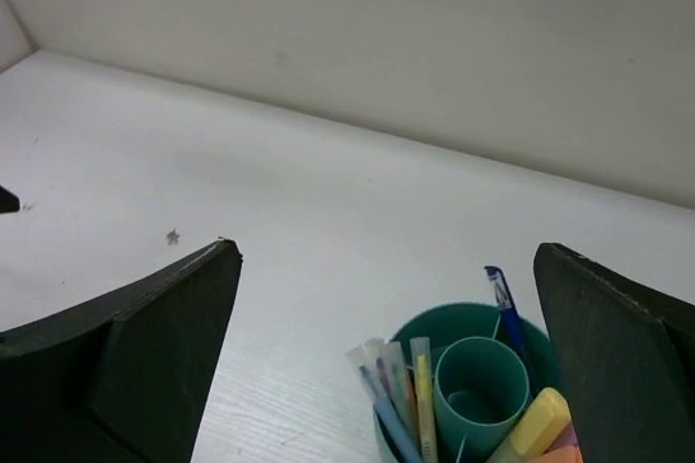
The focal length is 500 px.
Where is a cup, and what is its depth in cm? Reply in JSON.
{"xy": [483, 382], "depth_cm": 39.2}
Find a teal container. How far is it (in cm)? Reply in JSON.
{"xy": [448, 323], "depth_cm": 41.1}
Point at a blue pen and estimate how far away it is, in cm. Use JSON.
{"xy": [505, 304], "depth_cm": 38.6}
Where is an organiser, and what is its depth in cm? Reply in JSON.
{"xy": [477, 410], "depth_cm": 41.0}
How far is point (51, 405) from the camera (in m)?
0.07
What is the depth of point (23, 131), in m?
0.71
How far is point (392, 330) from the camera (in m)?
0.49
